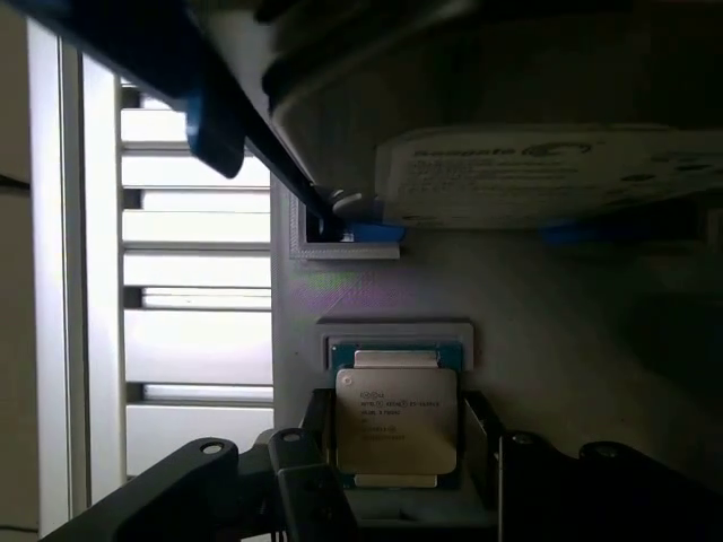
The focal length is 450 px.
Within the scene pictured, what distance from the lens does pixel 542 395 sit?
0.549 ft

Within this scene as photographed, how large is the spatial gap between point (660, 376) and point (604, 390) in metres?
0.021

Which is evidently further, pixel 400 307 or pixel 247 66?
pixel 400 307

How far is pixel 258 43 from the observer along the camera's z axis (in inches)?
1.34

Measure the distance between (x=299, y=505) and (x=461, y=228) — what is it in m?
0.108

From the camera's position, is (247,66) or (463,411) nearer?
(247,66)

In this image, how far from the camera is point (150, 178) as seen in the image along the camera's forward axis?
0.577 ft

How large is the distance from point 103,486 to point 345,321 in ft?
0.405

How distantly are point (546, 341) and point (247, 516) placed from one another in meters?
0.119

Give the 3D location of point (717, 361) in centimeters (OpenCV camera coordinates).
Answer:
(13.2, 3.2, 16.3)

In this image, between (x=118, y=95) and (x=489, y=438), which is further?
(x=118, y=95)

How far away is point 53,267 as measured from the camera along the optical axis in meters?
0.176

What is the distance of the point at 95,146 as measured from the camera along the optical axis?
0.176 m

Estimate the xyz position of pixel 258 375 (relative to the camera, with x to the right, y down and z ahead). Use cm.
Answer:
(-4.1, 4.0, 17.7)

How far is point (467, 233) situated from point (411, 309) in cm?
3.5

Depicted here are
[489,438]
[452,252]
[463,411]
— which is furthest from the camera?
[452,252]

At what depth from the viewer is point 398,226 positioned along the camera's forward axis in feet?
0.495

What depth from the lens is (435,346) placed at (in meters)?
0.158

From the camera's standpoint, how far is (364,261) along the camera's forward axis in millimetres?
166

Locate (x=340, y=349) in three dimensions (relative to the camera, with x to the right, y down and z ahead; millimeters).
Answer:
(-7, 26, 158)

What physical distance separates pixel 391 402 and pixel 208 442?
0.205 ft

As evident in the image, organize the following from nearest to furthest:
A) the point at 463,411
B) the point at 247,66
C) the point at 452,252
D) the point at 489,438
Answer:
1. the point at 247,66
2. the point at 489,438
3. the point at 463,411
4. the point at 452,252

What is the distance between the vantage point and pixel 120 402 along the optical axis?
0.591ft
